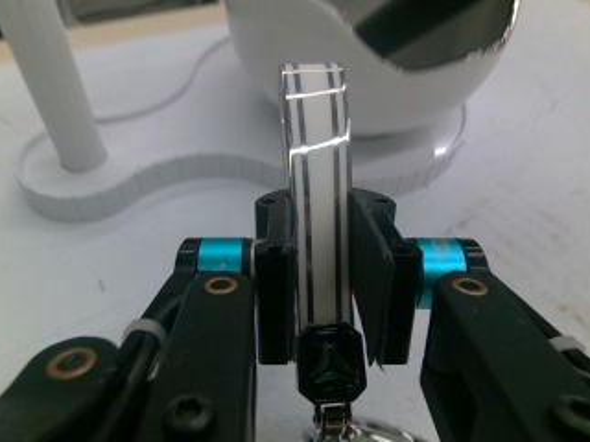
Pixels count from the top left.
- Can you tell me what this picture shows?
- A black gripper with bright blue fittings holds a striped, glossy white item above a pale surface, with a rounded white object and a white post on a wavy-edged base behind it.
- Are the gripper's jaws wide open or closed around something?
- Closed around something
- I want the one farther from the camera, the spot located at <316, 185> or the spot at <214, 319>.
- the spot located at <316, 185>
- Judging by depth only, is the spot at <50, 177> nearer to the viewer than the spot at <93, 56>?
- yes
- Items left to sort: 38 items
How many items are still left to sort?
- 38 items
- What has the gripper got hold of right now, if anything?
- It is holding a glossy white item with dark stripes and a black end piece.
